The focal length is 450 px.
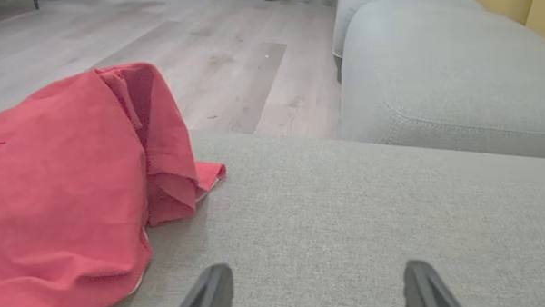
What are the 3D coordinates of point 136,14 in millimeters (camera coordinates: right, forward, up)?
(-808, 2942, 817)

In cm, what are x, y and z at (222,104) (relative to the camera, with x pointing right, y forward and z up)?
(-17.0, 164.3, 16.4)

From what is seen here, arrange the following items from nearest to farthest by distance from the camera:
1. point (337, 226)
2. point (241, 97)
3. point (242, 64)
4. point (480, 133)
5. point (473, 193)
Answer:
point (337, 226) < point (473, 193) < point (480, 133) < point (241, 97) < point (242, 64)

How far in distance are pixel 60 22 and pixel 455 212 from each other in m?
2.747

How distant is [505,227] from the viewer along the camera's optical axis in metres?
0.322

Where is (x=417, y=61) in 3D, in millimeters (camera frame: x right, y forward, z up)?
(277, 867, 175)

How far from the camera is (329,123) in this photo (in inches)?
60.95

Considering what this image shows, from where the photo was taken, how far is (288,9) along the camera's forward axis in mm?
3454

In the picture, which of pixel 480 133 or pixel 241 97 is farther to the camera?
pixel 241 97

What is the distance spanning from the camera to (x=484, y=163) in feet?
1.430

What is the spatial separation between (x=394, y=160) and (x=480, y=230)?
0.134 metres

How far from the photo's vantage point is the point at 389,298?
0.254 m

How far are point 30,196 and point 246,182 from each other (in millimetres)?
172

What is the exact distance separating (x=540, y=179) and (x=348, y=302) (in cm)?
26.8

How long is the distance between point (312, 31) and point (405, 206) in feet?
8.534

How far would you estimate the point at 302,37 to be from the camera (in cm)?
267.3

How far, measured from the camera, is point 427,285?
88 mm

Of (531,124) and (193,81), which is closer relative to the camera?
(531,124)

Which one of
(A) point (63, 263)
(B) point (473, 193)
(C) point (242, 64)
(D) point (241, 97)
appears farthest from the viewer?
(C) point (242, 64)

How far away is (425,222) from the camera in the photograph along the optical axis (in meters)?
0.326

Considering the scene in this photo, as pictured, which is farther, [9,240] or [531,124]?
[531,124]

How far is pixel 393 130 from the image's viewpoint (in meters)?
0.690

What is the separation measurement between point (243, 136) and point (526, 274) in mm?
308
